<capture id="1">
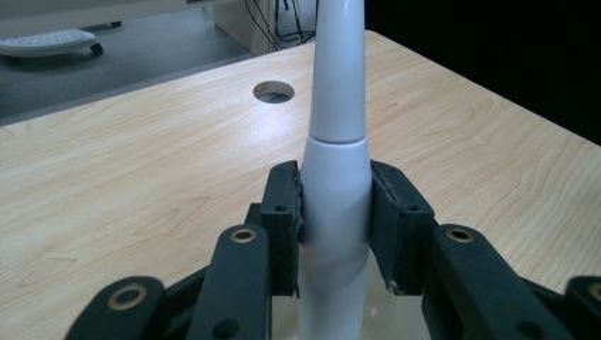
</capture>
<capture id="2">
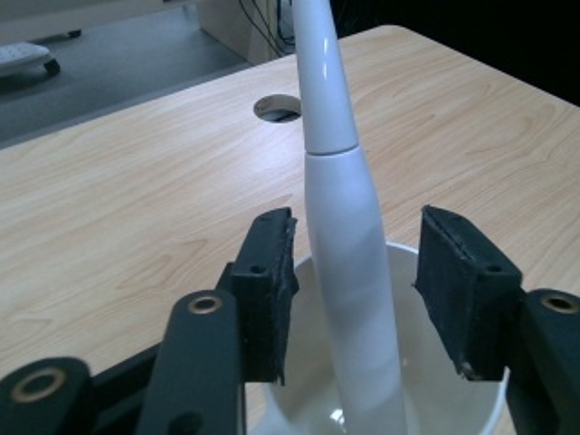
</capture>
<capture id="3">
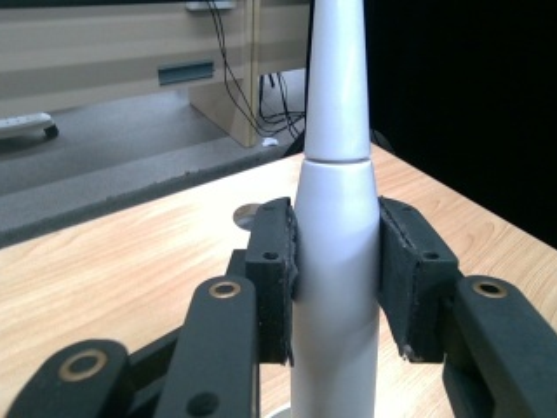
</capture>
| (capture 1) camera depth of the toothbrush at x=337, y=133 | 3.4 inches |
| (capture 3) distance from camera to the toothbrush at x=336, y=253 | 3.6 inches |
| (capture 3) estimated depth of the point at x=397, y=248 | 3.3 inches |
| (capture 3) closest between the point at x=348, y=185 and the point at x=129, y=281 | the point at x=348, y=185 |
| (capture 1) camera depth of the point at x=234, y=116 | 12.8 inches |
